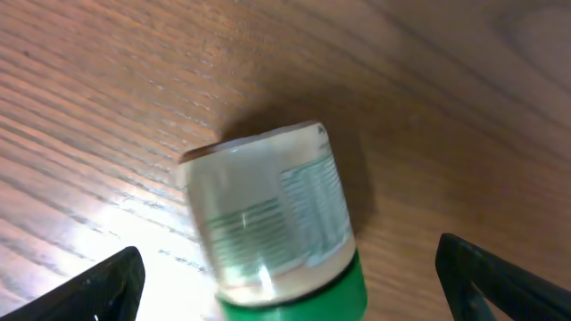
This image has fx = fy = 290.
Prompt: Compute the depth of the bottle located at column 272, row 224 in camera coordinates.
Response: 10.2 centimeters or so.

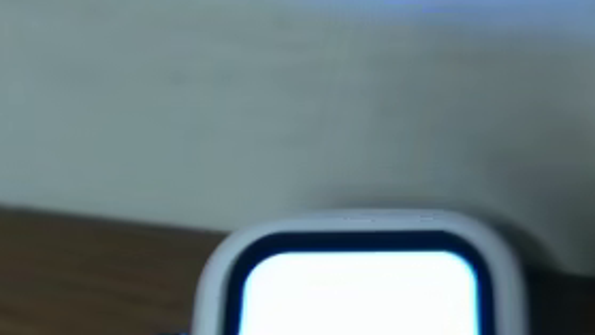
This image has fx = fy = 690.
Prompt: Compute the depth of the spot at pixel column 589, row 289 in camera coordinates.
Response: 26.8 centimeters or so.

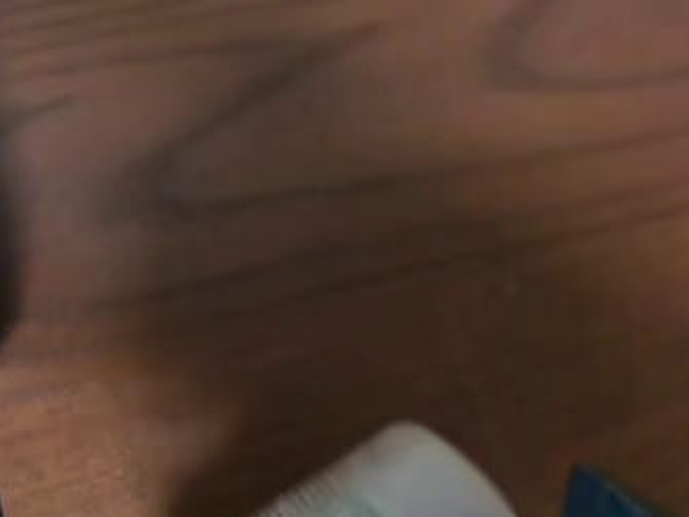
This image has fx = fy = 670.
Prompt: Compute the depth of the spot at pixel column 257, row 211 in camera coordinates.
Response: 21.7 centimeters or so.

